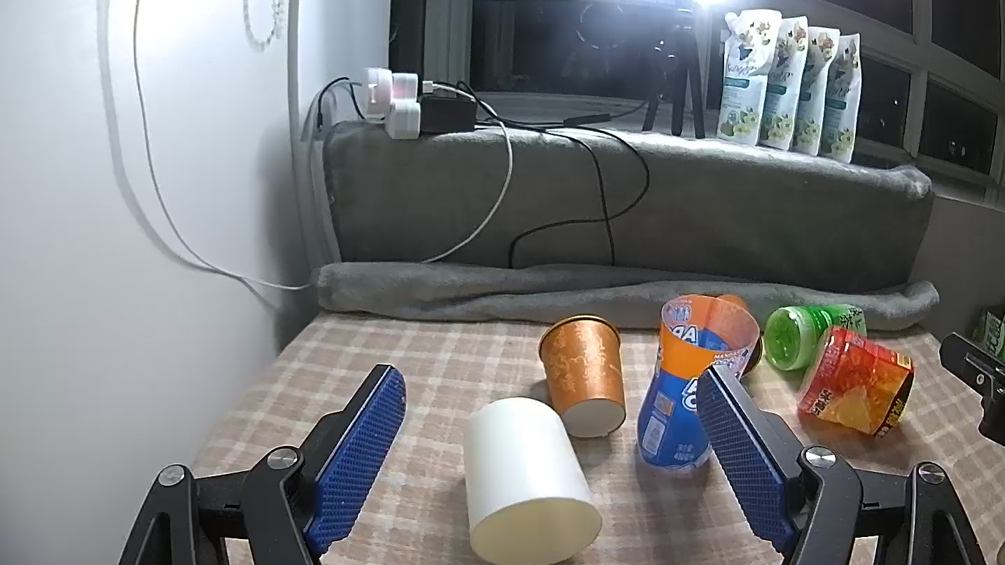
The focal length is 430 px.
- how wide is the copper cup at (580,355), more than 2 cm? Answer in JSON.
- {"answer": true}
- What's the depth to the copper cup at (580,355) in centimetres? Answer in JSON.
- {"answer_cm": 32.9}
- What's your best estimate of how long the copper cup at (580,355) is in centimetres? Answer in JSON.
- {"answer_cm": 10.1}
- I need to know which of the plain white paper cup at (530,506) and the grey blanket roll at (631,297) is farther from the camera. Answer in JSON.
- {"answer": "grey blanket roll"}
